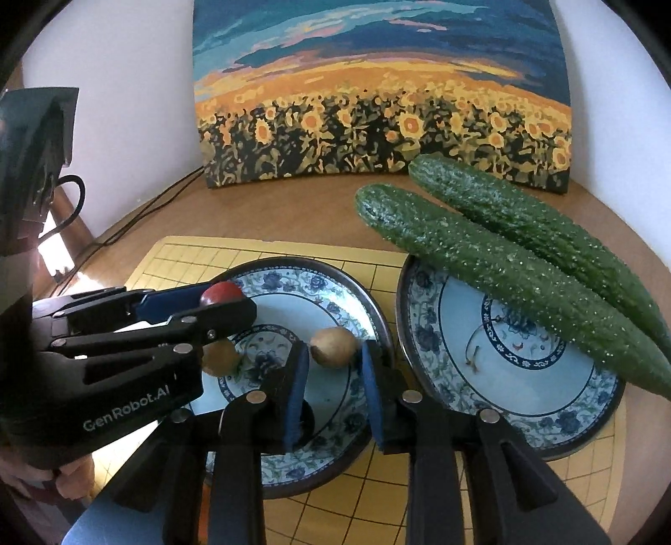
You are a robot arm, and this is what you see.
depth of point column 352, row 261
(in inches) 7.4
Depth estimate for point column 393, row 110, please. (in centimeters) 22.8
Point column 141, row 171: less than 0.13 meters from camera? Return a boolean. False
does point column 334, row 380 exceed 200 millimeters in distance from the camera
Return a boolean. False
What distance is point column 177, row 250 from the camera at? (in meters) 0.234
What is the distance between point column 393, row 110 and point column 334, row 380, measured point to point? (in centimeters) 26.4
